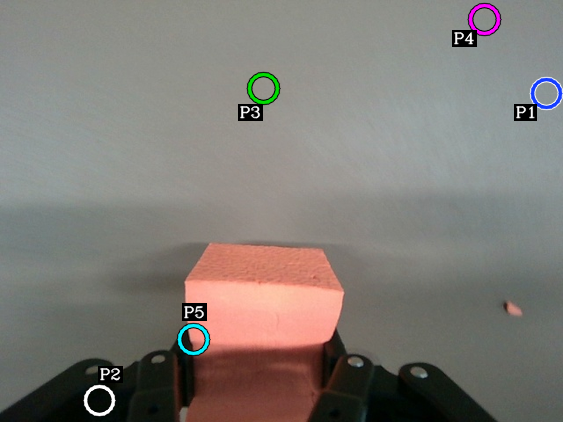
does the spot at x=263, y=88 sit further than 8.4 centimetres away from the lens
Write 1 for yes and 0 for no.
1
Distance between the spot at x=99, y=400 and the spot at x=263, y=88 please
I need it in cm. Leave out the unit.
16.9
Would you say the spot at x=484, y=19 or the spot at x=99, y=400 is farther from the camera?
spot at x=484, y=19
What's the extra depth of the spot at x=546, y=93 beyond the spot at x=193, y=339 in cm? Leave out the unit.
8.4
